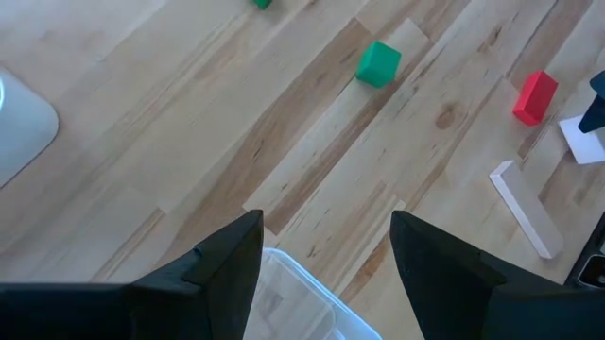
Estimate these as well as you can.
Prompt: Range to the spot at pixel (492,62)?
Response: Depth: 37.1 centimetres.

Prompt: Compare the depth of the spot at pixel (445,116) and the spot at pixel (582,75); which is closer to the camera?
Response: That's the spot at pixel (445,116).

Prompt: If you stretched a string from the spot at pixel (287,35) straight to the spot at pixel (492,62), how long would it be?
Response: About 25.3 centimetres.

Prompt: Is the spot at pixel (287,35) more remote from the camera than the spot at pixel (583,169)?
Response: no

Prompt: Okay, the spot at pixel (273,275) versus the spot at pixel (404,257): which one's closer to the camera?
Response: The nearer one is the spot at pixel (404,257).

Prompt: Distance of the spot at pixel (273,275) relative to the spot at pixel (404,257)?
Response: About 21.7 centimetres apart.

